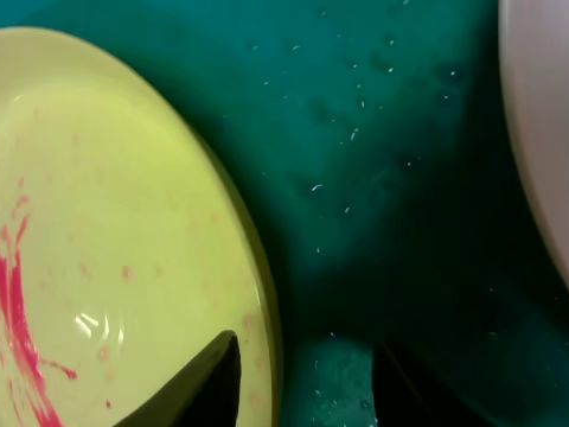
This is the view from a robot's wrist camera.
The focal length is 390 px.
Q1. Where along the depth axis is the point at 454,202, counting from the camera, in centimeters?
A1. 9.1 centimeters

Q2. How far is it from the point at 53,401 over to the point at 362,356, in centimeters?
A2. 12.6 centimeters

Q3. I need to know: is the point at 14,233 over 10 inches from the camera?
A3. no

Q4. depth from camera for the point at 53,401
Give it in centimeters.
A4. 15.4 centimeters

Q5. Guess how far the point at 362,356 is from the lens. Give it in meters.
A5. 0.105 meters

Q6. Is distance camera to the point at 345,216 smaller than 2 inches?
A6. no

